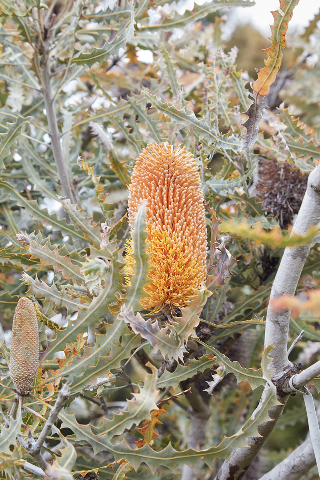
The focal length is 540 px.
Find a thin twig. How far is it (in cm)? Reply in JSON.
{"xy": [46, 428], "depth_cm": 45.2}
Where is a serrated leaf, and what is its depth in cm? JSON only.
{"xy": [185, 455], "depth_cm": 46.4}
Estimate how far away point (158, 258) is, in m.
0.508
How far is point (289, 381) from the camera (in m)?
0.498
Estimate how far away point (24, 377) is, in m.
0.490
